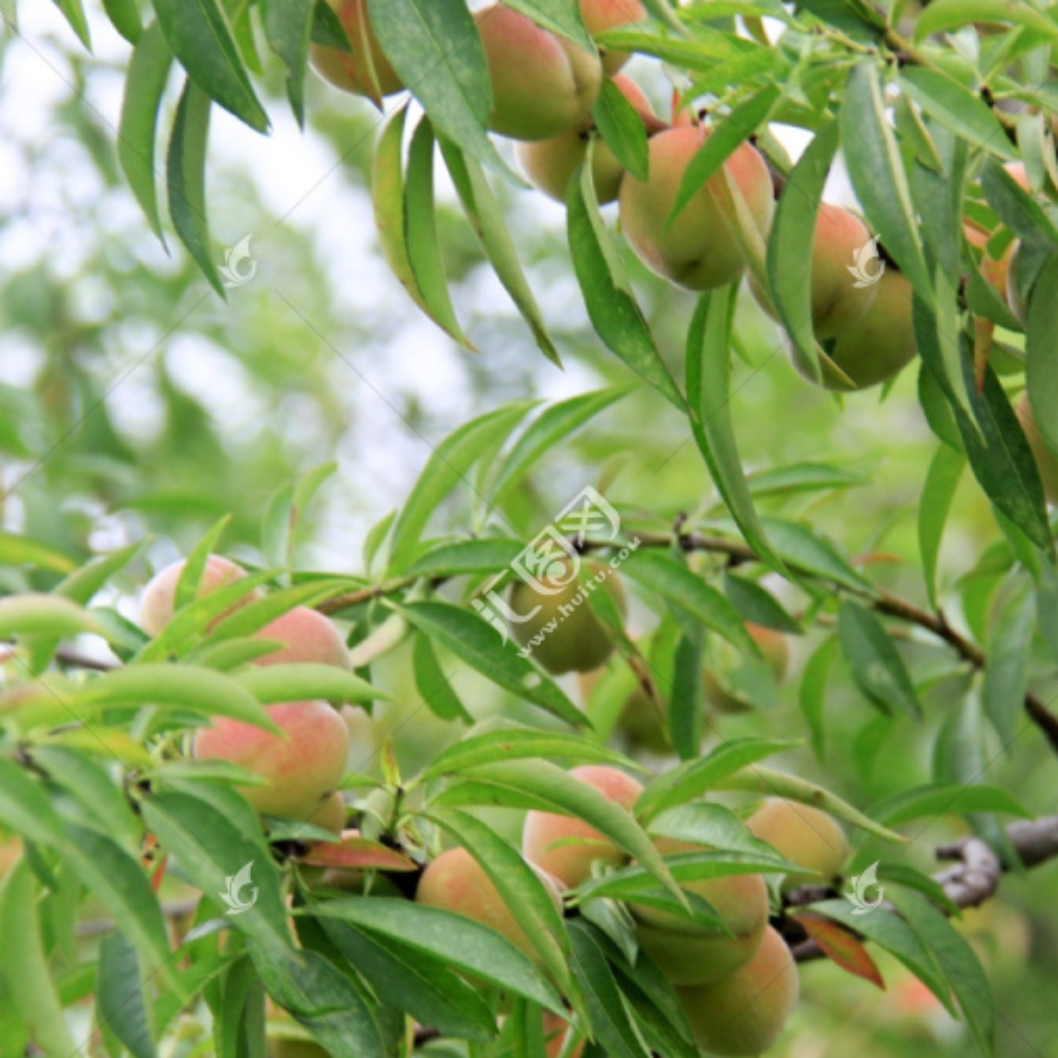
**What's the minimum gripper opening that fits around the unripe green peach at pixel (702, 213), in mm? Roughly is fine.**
Approximately 51 mm

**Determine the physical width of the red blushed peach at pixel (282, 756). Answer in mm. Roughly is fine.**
Approximately 50 mm

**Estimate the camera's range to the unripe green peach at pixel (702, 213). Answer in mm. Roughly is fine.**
Approximately 874 mm

